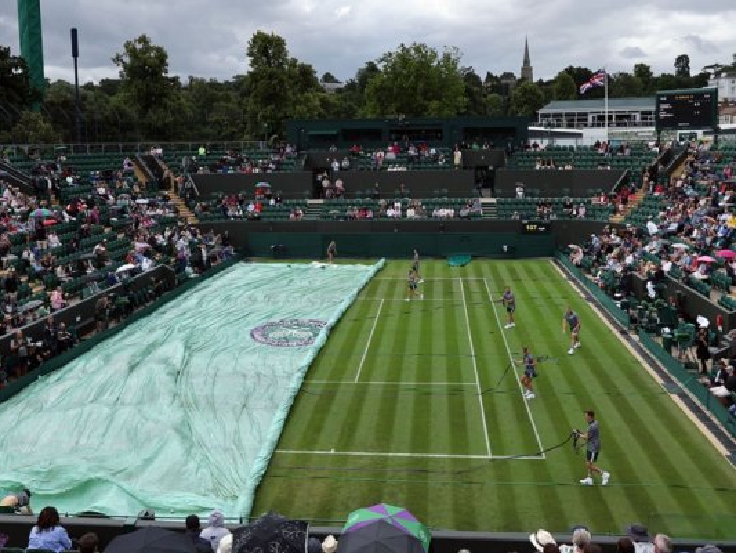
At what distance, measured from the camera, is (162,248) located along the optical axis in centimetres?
4020

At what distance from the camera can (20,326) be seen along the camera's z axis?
85.1ft

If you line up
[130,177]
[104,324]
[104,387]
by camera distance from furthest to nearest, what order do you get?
[130,177]
[104,324]
[104,387]

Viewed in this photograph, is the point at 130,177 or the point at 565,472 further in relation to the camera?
the point at 130,177

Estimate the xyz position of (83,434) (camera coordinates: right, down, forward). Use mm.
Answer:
(-7099, 3946, 19179)

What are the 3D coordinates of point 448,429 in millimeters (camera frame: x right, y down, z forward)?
(2062, 3931, 19960)

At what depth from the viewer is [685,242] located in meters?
34.8

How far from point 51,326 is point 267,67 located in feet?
185

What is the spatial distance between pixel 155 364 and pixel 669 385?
15827mm

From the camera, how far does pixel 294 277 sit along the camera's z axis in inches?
1600

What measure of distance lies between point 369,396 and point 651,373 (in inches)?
356

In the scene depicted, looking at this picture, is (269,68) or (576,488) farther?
(269,68)

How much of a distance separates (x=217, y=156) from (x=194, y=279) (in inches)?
874

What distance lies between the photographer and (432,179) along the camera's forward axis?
55556 millimetres

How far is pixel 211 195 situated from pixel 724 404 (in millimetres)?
40598

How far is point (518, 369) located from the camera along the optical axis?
81.9 ft

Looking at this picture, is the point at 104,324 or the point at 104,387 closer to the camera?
the point at 104,387

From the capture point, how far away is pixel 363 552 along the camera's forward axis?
909 cm

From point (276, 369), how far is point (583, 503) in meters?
11.3

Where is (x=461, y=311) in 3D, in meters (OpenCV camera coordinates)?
(4.04, 1.51, 33.32)

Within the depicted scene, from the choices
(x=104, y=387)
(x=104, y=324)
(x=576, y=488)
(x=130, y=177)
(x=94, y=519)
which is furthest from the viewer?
(x=130, y=177)

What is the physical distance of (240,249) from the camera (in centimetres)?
4903

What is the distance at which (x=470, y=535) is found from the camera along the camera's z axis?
39.8 feet
